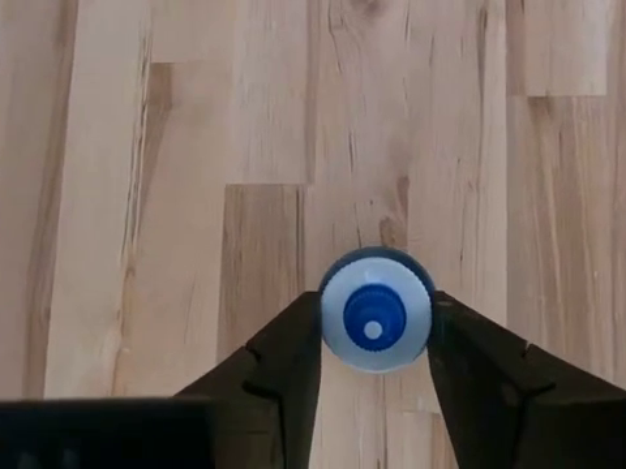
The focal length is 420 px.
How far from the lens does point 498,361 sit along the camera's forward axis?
0.066m

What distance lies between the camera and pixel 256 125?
20.7cm

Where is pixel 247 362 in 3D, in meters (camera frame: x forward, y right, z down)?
(0.068, -0.011, 0.021)

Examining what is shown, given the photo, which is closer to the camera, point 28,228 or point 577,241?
point 577,241

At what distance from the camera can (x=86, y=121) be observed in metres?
0.224

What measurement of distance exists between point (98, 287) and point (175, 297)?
0.041 m

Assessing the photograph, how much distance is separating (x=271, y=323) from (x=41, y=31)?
24.1 cm

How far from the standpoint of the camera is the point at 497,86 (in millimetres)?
189

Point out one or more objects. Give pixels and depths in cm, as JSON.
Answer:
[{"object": "blue food coloring bottle", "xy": [374, 313], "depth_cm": 9.4}]

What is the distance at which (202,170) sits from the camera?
20.9 centimetres

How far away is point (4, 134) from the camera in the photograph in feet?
0.758

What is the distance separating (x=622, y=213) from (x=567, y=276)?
37 millimetres

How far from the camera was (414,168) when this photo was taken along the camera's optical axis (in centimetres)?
19.1

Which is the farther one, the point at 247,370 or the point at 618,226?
the point at 618,226

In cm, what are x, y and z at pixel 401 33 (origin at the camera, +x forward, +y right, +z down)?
(19.9, 4.3, -9.7)

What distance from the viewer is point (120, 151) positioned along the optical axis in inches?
8.59

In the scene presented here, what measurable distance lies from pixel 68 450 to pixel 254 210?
0.169 meters

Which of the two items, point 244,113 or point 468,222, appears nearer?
point 468,222
